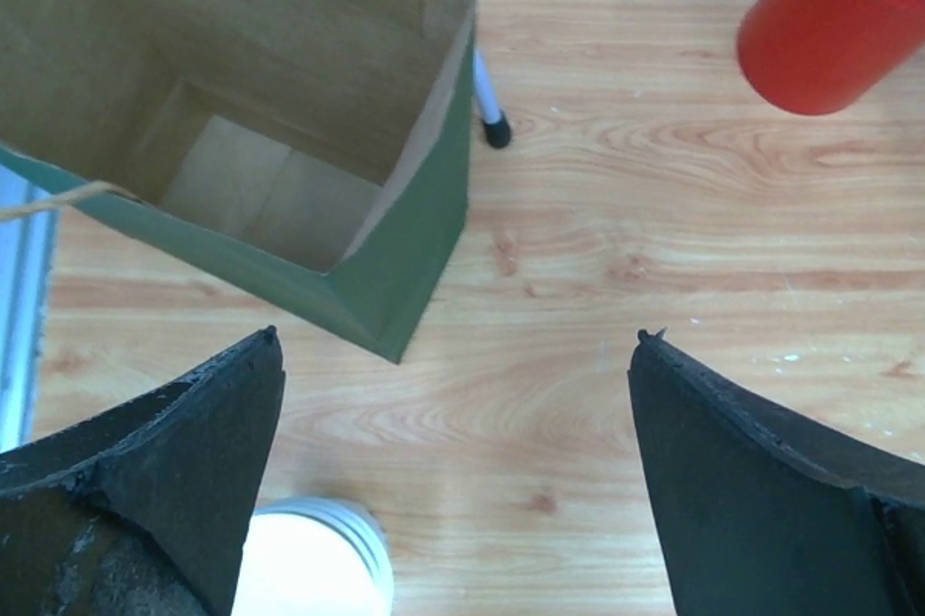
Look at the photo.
Question: How far to the left or right of where the gripper is pointing is the lid seen at (308, 592)? Measure in inches.
Answer: 2.4 inches left

Question: How far is the lid seen at (308, 592) from me, looking through this camera? Measure in inches.
Answer: 10.7 inches

